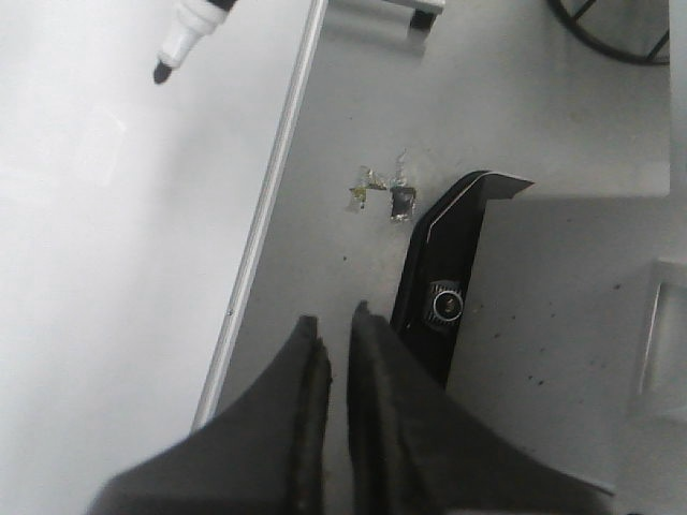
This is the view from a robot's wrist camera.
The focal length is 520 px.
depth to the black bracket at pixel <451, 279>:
937 mm.
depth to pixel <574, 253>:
649 mm.
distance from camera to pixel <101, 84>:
274 mm.
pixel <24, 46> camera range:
240 mm.
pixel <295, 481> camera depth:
60 mm.
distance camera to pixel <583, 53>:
1213 mm.
